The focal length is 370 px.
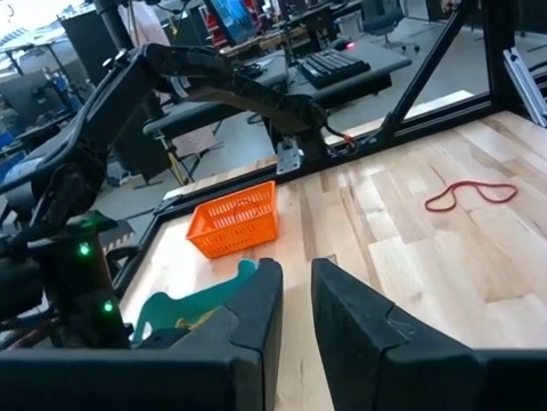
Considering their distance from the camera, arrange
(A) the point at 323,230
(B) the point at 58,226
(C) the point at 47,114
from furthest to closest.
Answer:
(C) the point at 47,114, (A) the point at 323,230, (B) the point at 58,226

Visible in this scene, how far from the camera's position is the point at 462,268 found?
1.328ft

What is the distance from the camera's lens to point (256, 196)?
0.660 metres

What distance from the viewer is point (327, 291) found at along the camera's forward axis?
0.282ft

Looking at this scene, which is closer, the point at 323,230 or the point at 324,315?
the point at 324,315

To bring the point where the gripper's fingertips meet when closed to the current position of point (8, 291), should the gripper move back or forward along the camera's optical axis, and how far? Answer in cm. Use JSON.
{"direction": "forward", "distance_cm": 16.6}

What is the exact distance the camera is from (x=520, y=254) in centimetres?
39.4

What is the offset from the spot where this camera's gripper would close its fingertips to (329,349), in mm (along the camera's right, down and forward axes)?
(6, 13, -24)

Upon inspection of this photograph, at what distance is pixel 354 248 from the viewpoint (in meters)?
0.502

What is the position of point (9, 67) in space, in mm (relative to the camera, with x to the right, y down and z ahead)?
(-3212, -1672, 4376)

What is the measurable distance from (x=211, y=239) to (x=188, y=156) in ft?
12.583

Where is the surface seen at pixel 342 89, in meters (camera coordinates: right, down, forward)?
(0.189, -0.319, 1.026)

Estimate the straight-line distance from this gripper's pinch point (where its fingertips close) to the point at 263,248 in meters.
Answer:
0.475

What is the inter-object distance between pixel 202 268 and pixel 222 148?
11.830 feet

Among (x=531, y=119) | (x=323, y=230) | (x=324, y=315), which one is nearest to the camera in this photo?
(x=324, y=315)

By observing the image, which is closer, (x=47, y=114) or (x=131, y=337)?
(x=131, y=337)

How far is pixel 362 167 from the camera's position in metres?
0.698

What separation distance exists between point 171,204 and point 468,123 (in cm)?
63.2

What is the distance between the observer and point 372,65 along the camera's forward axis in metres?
1.073

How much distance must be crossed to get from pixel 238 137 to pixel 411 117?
3.574 m

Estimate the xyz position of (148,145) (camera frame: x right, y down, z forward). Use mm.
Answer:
(-1300, -622, 3810)

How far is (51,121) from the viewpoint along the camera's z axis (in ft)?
13.479

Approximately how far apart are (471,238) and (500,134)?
0.280 metres

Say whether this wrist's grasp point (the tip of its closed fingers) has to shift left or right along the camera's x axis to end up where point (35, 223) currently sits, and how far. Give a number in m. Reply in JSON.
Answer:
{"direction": "left", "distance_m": 0.201}

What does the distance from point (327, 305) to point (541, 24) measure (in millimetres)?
4332

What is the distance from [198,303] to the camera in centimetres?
47.1

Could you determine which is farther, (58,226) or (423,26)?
(423,26)
